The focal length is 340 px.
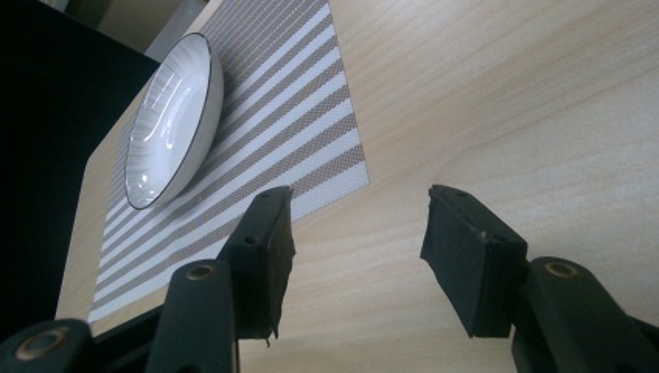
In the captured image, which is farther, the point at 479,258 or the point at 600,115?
the point at 600,115

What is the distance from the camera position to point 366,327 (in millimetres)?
165

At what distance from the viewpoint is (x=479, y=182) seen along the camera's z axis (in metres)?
0.144

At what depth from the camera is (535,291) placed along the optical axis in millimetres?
62

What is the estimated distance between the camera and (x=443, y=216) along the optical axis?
0.295ft

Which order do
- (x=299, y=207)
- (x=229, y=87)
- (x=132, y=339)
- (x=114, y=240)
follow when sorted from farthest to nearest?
(x=114, y=240), (x=229, y=87), (x=299, y=207), (x=132, y=339)

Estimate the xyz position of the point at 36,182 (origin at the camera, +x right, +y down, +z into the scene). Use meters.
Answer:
(-1.111, -0.019, 1.276)

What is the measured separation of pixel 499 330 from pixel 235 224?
216 millimetres

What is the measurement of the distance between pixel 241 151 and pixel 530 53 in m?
0.209

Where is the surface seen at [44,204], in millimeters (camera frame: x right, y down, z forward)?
(-1092, 65, 1287)

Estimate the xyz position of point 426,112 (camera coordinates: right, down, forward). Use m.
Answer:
(0.049, -0.037, 0.168)

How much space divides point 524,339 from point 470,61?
0.132m

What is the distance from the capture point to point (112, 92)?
4.706ft

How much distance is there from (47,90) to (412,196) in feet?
5.351

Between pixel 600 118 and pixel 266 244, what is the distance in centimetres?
12.6

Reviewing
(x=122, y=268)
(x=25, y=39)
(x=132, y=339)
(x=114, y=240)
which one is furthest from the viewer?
(x=25, y=39)

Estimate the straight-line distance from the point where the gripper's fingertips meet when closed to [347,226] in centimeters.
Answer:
7.6

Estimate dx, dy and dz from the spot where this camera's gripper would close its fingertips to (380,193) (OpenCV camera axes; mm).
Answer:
(18, -5, 65)

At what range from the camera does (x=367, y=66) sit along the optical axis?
0.664 ft

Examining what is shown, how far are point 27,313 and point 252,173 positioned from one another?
1.513m

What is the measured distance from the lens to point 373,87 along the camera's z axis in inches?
7.70

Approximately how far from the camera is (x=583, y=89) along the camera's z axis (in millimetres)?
125

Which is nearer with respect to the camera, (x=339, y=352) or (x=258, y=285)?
(x=258, y=285)

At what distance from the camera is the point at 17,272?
1222mm

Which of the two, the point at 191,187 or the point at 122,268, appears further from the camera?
the point at 122,268

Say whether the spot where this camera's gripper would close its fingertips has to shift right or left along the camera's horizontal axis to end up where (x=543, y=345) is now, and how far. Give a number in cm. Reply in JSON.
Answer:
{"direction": "right", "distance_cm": 3.1}

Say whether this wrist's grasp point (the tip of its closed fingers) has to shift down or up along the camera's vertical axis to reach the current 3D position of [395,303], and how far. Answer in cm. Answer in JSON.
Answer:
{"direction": "down", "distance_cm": 4.6}
